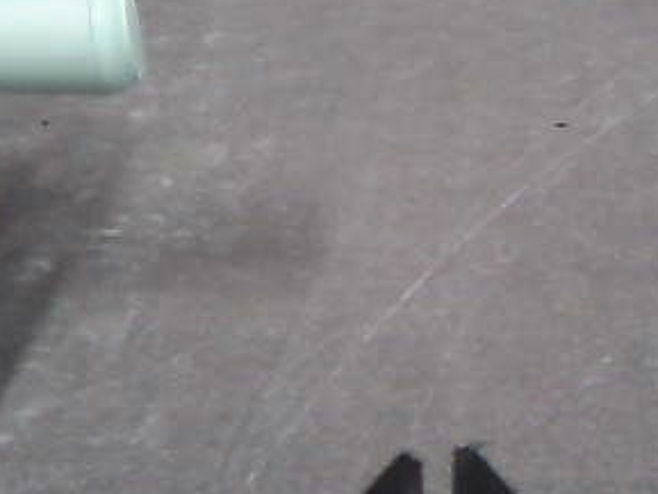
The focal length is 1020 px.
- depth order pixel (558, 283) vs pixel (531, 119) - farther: pixel (531, 119)
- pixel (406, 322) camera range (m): 0.334
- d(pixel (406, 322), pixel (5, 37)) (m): 0.149
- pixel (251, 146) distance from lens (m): 0.435
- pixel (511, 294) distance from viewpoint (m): 0.343
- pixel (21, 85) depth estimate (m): 0.260
